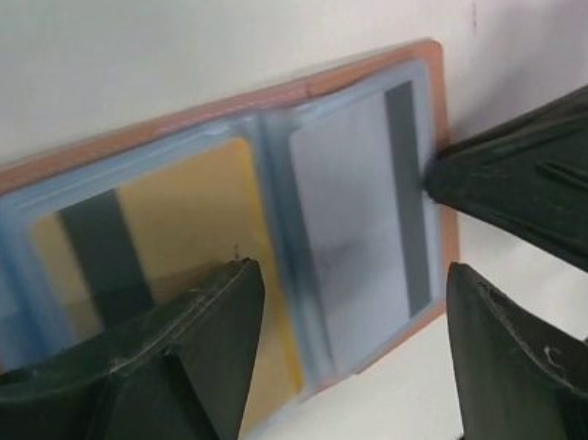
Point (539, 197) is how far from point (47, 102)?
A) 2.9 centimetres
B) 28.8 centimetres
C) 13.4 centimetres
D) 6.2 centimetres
C
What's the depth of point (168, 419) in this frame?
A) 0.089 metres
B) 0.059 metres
A
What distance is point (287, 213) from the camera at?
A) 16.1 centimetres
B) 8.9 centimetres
A
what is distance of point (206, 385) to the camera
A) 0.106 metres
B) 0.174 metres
A
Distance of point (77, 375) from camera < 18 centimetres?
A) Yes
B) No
A
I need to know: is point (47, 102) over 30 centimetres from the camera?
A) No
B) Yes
A
